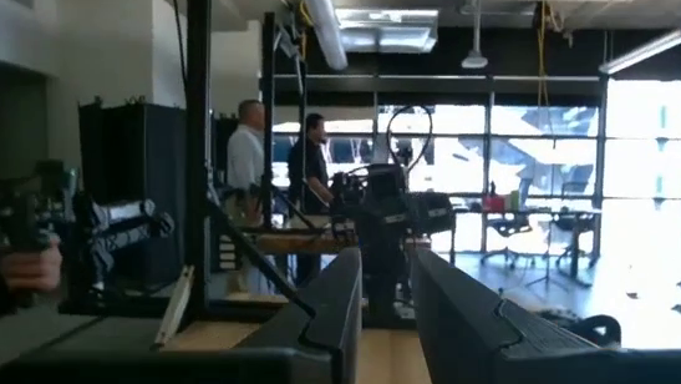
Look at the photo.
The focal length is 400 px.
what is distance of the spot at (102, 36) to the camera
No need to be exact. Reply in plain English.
The spot at (102, 36) appears at a camera distance of 346 cm.
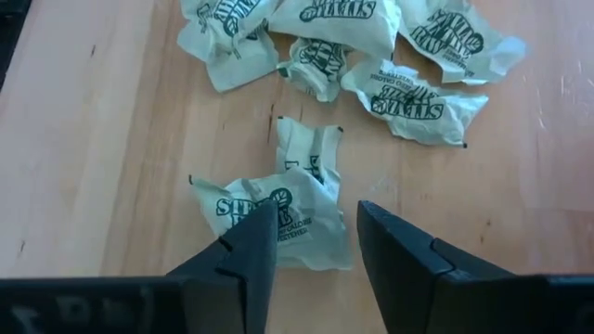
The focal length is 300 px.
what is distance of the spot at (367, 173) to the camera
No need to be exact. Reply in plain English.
The spot at (367, 173) appears at a camera distance of 12 cm.
